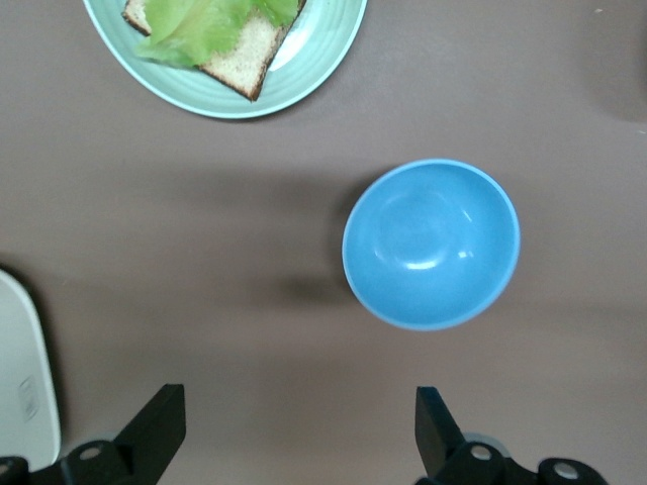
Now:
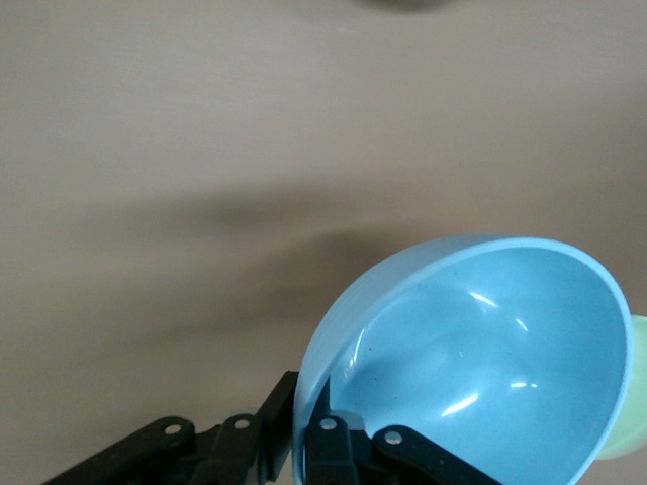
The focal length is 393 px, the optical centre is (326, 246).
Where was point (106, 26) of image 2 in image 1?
[482, 96]
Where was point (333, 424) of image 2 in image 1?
on the gripper
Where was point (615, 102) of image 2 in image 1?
out of view
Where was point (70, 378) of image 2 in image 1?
[346, 334]
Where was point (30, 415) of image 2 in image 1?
[309, 352]
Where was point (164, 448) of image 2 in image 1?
on the gripper
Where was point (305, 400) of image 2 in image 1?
moved
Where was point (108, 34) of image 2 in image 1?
[481, 102]
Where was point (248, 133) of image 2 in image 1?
[545, 193]
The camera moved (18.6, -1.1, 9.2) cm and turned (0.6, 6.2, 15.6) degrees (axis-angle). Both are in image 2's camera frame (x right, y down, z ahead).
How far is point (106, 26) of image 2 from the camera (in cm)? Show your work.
In image 1: (482, 96)
Lens distortion: small
With the camera's turn undone = (482, 96) rotated by (-0.6, -6.2, -15.6) degrees = (391, 76)
Disparity in x = 391 − 106 = 285 px
Pixels from centre = 391 − 326 = 65 px
Depth = (focal length × move right − pixels from centre × move ahead) / disparity = (393 × 18.6 − 65 × 9.2) / 285 = (7309.8 − 598) / 285 = 6711.8 / 285 = 23.6 cm
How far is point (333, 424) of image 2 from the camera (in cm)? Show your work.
In image 1: it moves with the camera, so can't triangulate
Estimated depth ≈ 11.7 cm
